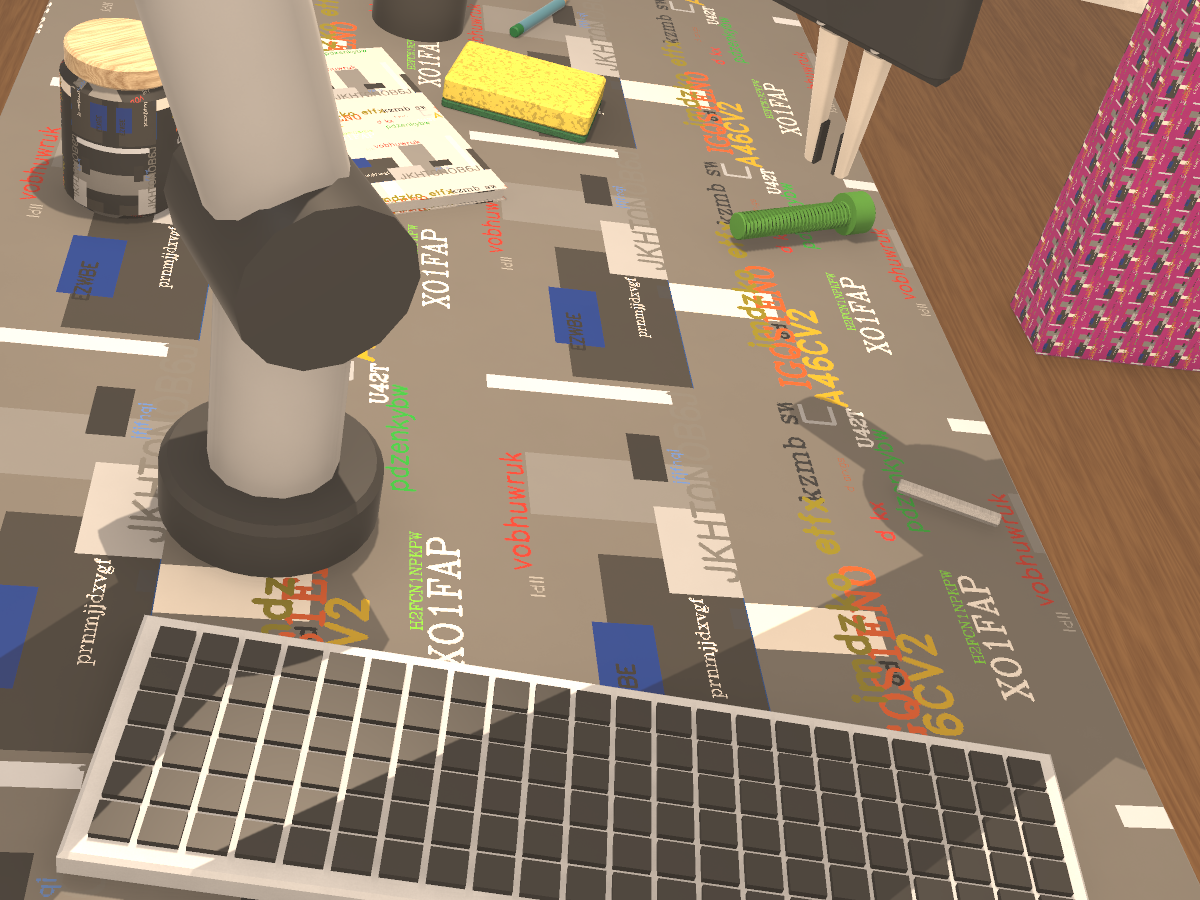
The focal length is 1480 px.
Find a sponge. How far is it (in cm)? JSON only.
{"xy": [524, 91], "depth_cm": 111.2}
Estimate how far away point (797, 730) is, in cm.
69.0
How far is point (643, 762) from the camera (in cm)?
65.9
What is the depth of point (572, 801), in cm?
63.3
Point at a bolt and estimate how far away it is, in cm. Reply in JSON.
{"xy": [808, 218], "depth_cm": 105.7}
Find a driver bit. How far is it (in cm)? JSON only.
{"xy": [949, 503], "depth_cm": 86.2}
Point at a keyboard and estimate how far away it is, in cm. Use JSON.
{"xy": [530, 788], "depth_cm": 63.4}
